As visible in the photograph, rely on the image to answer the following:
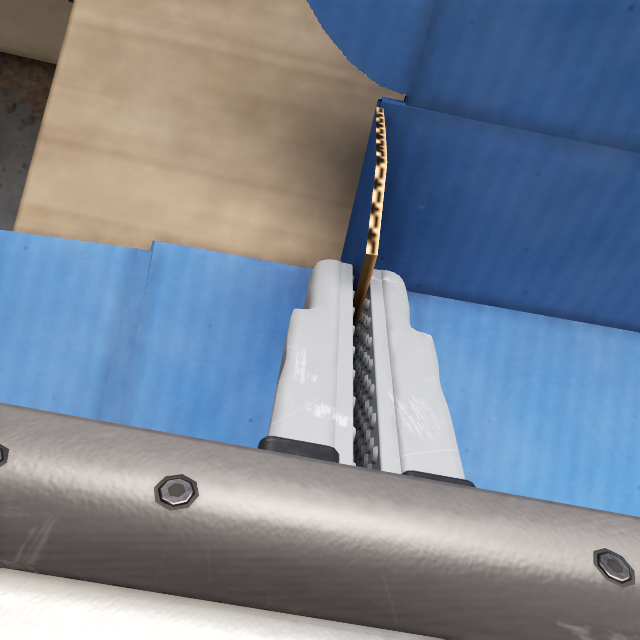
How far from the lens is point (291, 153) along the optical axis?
21.3 cm

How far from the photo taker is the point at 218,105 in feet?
0.70

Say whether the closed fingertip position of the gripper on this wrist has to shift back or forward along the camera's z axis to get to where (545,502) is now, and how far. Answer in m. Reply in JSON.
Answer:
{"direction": "back", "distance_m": 0.084}

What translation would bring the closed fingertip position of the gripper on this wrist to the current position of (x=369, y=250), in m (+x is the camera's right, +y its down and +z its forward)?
(0.003, -0.010, -0.023)

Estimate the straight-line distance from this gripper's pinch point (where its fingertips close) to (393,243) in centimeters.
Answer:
5.1

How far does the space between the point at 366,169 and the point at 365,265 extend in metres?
0.04

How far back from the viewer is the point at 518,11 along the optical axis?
14.8 centimetres

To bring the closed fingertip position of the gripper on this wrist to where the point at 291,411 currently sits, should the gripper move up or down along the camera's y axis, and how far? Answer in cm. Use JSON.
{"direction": "down", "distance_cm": 2.2}

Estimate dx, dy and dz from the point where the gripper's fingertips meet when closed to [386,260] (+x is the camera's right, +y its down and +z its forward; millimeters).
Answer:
(16, -15, 48)

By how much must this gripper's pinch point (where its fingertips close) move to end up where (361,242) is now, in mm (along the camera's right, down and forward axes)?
(2, -14, -12)

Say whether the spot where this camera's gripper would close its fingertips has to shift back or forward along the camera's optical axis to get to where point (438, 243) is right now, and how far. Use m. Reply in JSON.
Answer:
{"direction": "forward", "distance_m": 0.042}

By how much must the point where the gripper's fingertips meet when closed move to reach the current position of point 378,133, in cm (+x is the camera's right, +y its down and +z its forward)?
(0.7, -4.6, 0.0)

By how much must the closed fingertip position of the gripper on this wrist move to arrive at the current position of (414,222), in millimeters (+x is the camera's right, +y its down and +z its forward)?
(24, -28, 38)

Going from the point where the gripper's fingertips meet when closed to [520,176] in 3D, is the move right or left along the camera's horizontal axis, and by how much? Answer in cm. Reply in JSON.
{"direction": "right", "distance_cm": 5.7}

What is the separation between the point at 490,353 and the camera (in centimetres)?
20.9

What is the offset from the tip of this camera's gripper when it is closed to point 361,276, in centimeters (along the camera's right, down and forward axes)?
(0.1, -0.4, -2.0)

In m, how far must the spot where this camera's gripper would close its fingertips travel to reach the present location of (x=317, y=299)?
0.03

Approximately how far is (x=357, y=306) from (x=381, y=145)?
4.6cm

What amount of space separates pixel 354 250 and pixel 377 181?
2.4cm

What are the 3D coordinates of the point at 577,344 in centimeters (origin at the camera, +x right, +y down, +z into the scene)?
(10.2, 1.0, 21.2)
